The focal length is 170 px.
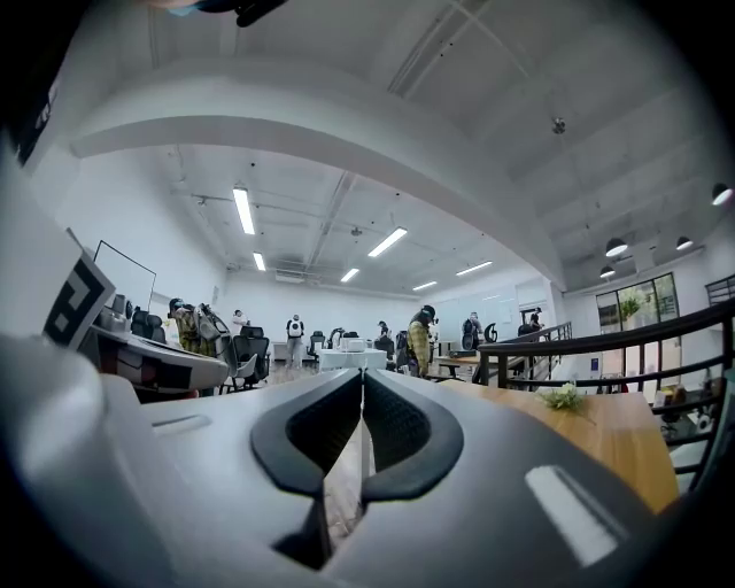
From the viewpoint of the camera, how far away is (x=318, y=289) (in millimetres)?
6367

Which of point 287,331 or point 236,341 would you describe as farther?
point 287,331

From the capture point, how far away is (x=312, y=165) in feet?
7.656

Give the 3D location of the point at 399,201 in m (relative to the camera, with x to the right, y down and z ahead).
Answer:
(0.677, -1.830, 3.402)

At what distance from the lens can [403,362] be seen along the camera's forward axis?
2007 mm

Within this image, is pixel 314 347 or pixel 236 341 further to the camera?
pixel 314 347

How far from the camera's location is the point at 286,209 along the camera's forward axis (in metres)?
3.143

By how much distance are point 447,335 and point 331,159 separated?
6.636 m

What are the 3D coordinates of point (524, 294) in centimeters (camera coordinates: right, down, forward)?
(494.0, 19.6, 435.0)

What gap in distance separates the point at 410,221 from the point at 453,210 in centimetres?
279.1

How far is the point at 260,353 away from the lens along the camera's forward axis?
221.0cm

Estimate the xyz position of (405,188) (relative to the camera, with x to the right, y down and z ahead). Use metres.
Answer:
(0.301, -0.768, 1.216)

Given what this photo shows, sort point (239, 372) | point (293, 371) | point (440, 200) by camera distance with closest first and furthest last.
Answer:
point (440, 200), point (239, 372), point (293, 371)

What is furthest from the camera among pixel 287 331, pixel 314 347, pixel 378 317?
pixel 378 317

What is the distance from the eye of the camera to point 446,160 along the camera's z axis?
4.338ft

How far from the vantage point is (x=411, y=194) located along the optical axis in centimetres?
127.9

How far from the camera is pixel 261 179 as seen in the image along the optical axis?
2.440 m

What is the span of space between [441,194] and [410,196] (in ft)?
7.622

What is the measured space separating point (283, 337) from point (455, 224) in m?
6.391

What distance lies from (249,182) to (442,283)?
707.8 cm

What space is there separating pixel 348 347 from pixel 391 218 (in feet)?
9.899

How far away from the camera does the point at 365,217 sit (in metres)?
3.928

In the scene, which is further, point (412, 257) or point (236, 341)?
point (412, 257)
